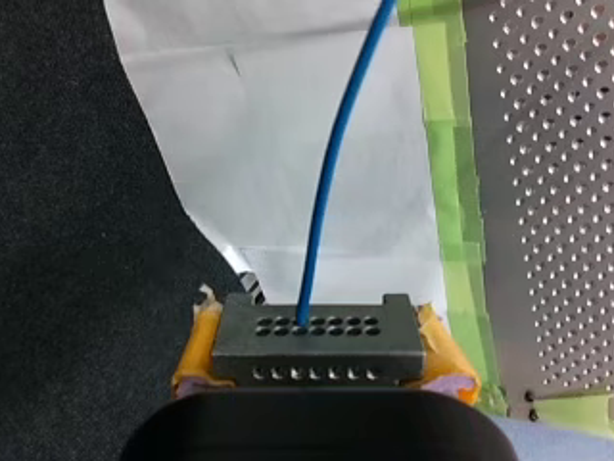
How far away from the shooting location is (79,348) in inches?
23.08

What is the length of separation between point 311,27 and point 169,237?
1.032 ft

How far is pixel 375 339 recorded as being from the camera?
11.4 centimetres

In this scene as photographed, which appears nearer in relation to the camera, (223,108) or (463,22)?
(463,22)

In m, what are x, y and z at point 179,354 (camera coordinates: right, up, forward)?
(-0.150, -0.145, 0.675)

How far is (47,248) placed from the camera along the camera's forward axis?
57.7 centimetres

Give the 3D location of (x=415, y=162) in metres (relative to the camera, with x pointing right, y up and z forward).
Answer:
(0.101, 0.063, 0.538)

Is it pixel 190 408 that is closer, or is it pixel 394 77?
pixel 190 408

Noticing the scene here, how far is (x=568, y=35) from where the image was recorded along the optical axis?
426 mm

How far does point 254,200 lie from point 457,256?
0.24 meters

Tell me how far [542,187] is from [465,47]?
0.14 metres

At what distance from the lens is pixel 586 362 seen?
576mm

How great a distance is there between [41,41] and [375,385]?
58.4 centimetres

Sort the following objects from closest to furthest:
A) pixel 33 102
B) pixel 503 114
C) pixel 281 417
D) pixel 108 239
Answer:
1. pixel 281 417
2. pixel 503 114
3. pixel 33 102
4. pixel 108 239

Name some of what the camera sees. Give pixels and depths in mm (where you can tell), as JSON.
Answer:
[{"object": "black connector", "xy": [321, 337], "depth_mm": 114}, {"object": "cable", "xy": [327, 183]}]

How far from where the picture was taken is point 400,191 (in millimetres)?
564

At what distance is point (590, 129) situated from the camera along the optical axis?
0.46 m

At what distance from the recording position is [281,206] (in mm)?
654
